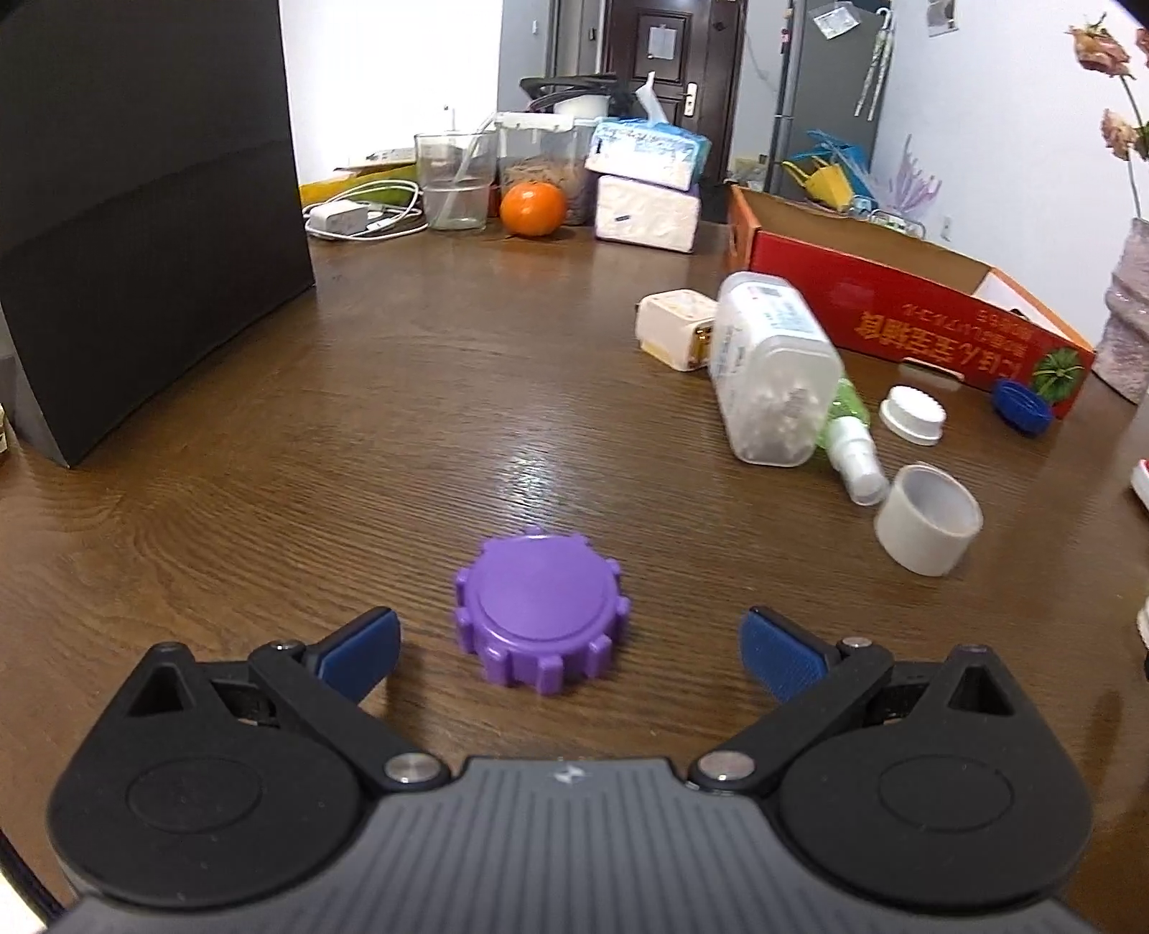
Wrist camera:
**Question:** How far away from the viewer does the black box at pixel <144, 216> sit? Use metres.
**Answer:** Its depth is about 0.208 metres.

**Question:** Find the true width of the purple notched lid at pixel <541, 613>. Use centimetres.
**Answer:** 5.1 centimetres

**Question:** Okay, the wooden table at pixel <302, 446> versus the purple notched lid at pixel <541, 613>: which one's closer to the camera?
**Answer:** Looks like the purple notched lid.

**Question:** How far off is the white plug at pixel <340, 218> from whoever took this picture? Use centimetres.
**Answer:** 46.8 centimetres or so.

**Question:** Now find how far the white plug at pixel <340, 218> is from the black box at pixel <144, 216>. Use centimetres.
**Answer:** About 28.5 centimetres apart.

